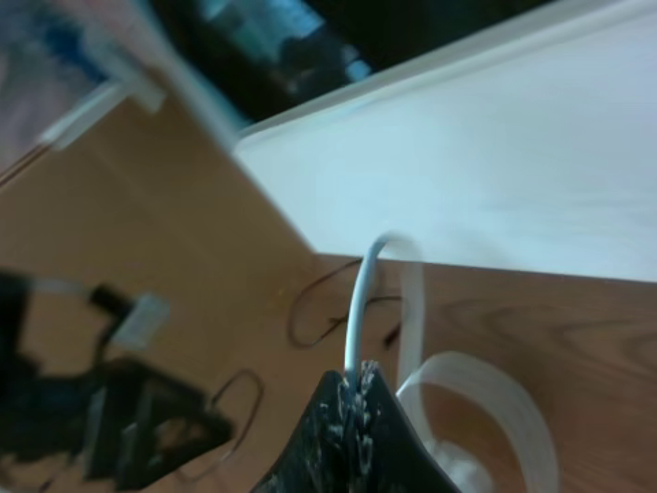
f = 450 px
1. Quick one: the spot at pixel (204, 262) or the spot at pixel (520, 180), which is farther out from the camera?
The spot at pixel (204, 262)
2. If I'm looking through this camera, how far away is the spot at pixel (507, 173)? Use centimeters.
59.7 cm
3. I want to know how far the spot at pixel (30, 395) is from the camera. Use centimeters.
31.3 cm
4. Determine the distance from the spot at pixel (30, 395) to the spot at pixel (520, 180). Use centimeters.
57.5 cm
